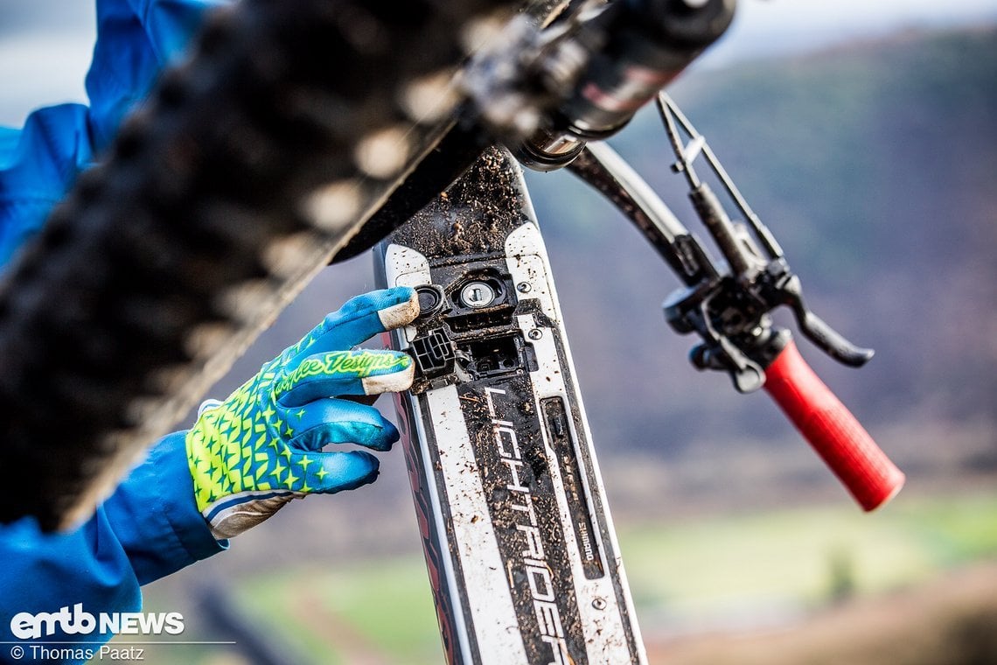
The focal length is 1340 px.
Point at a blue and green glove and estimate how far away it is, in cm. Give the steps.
Pixel: (300, 419)
Endpoints: (205, 514), (418, 301)
Apparent size = √((418 - 205)² + (514 - 301)²) = 301 px
True size ≈ 17.7 cm
Depth = focal length · true size / apparent size = 1340 · 17.7 / 301 = 78.8 cm
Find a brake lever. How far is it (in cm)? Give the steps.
Pixel: (820, 328)
Endpoints: (780, 286), (861, 366)
Apparent size = √((861 - 780)² + (366 - 286)²) = 114 px
True size ≈ 7.6 cm
Depth = focal length · true size / apparent size = 1340 · 7.6 / 114 = 89.3 cm
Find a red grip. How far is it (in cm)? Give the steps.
Pixel: (833, 430)
Endpoints: (775, 361), (888, 499)
Apparent size = √((888 - 775)² + (499 - 361)²) = 178 px
True size ≈ 11.6 cm
Depth = focal length · true size / apparent size = 1340 · 11.6 / 178 = 87.3 cm
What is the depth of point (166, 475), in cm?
82.1
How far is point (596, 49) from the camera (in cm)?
56.0
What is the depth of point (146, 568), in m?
0.83
